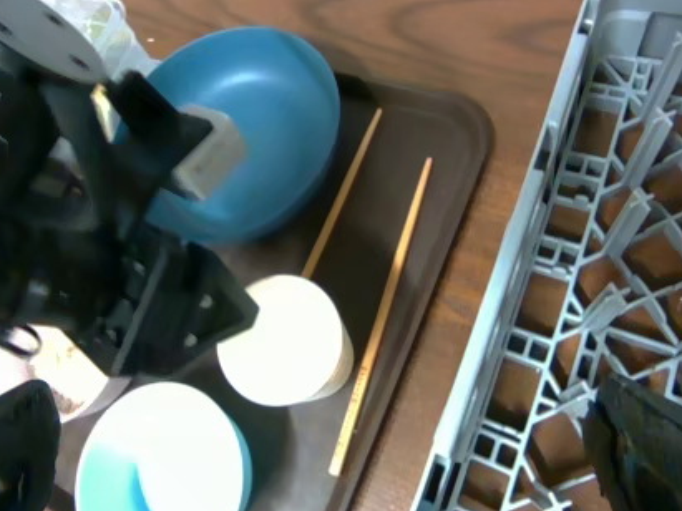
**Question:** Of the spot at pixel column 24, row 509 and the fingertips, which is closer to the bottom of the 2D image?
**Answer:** The spot at pixel column 24, row 509

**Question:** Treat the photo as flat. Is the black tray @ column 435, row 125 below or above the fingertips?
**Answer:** Above

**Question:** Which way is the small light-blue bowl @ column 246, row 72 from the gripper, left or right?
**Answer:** left

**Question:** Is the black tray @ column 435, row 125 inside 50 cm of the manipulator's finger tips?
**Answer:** Yes

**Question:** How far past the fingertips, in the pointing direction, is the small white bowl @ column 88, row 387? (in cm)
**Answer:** 25.2

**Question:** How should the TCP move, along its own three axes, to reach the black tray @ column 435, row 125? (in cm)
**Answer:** 9.6 right; 3.4 down; 35.8 forward

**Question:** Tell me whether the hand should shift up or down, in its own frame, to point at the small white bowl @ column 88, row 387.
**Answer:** down

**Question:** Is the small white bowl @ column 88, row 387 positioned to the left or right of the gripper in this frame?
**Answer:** left

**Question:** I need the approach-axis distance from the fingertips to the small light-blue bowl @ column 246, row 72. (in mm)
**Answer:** 430

